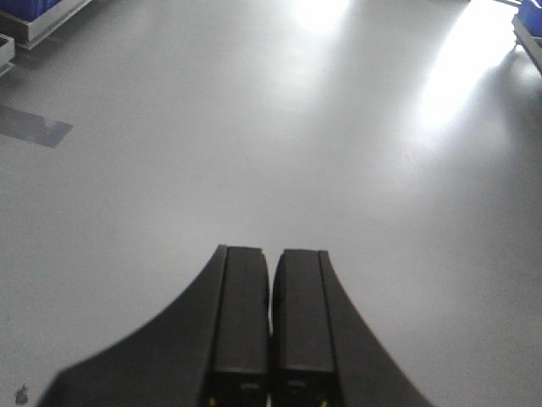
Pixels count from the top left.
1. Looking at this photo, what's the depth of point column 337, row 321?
93 millimetres
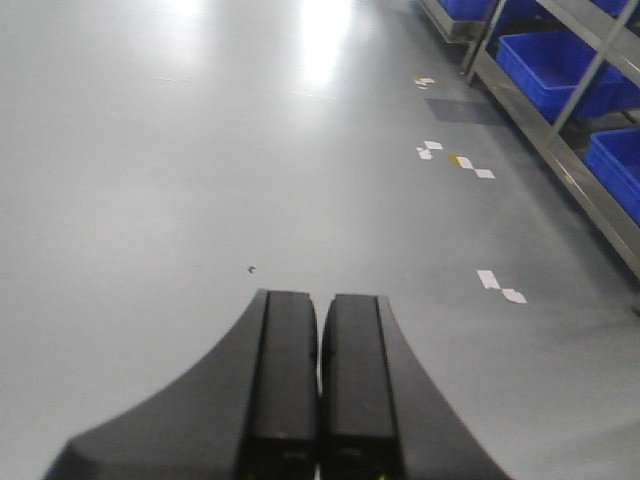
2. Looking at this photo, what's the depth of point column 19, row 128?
1532 millimetres
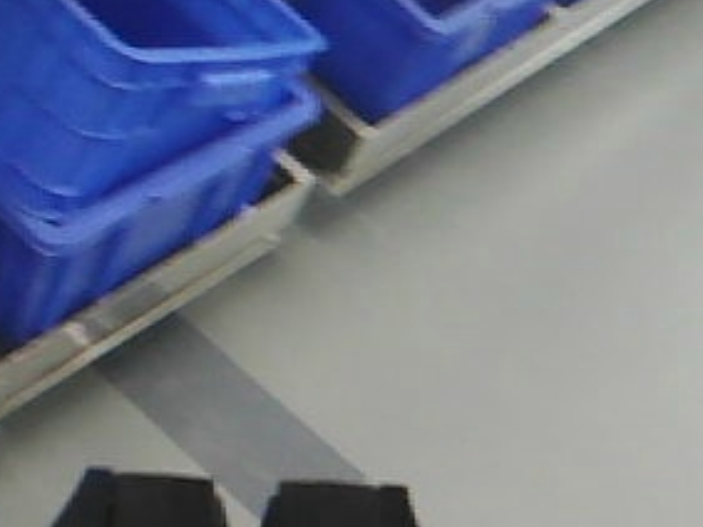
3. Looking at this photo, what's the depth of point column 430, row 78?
1521 millimetres
